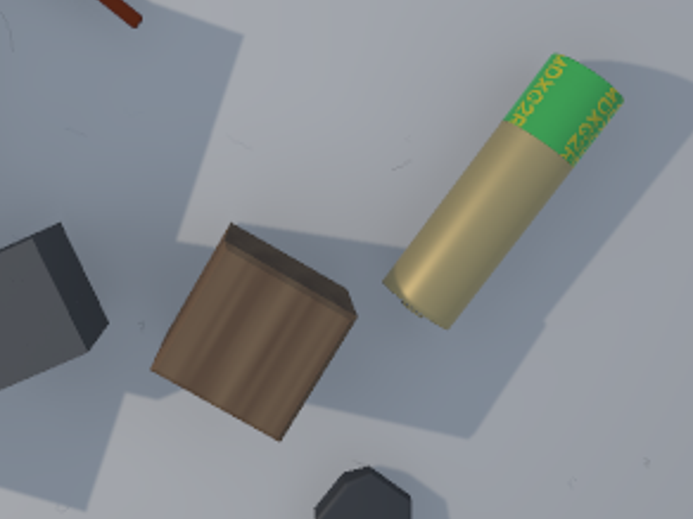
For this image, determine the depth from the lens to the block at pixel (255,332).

about 217 millimeters

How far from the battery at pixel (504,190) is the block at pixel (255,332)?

about 69 millimeters

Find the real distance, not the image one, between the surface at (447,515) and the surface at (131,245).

about 116 millimeters

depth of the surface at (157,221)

about 247 millimeters

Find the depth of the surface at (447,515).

about 267 millimeters

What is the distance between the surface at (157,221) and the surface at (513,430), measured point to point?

about 113 millimeters

